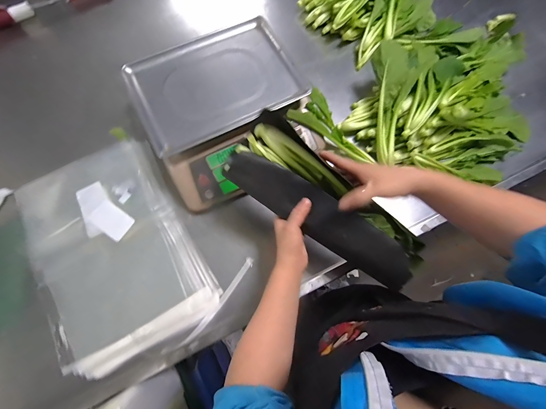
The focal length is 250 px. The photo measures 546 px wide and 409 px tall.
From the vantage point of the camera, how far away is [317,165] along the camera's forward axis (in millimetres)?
393

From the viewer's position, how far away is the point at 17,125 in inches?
23.91

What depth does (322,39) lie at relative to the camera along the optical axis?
28.58 inches

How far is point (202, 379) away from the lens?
65.8 cm

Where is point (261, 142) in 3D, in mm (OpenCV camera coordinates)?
(-19, -101, 412)

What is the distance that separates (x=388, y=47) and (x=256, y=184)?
0.462m

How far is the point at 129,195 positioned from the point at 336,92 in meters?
0.575

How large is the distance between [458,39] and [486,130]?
0.271 m

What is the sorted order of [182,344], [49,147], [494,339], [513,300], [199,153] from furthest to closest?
1. [49,147]
2. [199,153]
3. [182,344]
4. [513,300]
5. [494,339]

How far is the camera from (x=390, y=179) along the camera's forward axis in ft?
1.099

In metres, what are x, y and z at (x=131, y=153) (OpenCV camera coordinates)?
(-0.332, -0.118, 0.589)

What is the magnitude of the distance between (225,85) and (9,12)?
626 millimetres

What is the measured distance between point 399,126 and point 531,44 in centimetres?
58.4

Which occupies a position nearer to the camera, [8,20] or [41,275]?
[41,275]

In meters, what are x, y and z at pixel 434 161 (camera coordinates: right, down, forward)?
(0.364, -0.097, 0.574)

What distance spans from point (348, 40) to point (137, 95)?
564 mm

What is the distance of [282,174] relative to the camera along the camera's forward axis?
397mm

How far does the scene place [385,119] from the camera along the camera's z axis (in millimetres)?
574

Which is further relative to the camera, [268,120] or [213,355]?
[213,355]

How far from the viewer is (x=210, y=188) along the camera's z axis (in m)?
0.535

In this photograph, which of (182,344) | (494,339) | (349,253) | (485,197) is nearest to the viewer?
(494,339)

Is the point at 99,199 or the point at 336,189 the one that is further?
the point at 99,199

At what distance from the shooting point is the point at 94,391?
452mm
